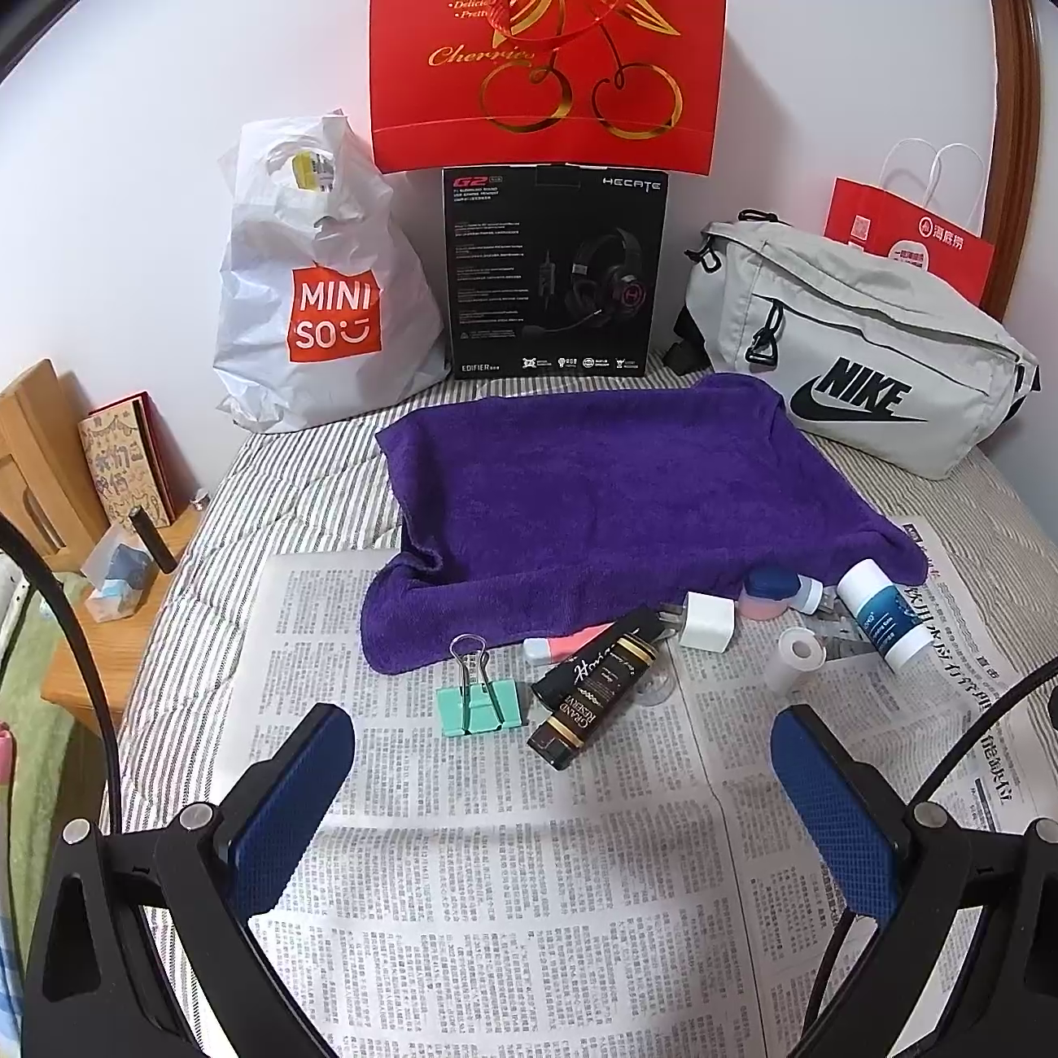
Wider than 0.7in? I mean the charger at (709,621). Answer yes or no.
yes
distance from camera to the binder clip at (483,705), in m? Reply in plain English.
The binder clip at (483,705) is at a depth of 0.25m.
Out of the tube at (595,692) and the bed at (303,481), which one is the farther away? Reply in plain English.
In terms of distance to the camera, between the tube at (595,692) and the bed at (303,481) the larger belongs to the bed.
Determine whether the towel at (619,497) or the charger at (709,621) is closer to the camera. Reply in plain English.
Out of the towel at (619,497) and the charger at (709,621), closest to the camera is the charger.
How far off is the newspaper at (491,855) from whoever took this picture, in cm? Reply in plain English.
Along the camera's viewing axis, the newspaper at (491,855) is 20cm out.
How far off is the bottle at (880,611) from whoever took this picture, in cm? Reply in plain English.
From where the picture was taken, the bottle at (880,611) is about 28cm away.
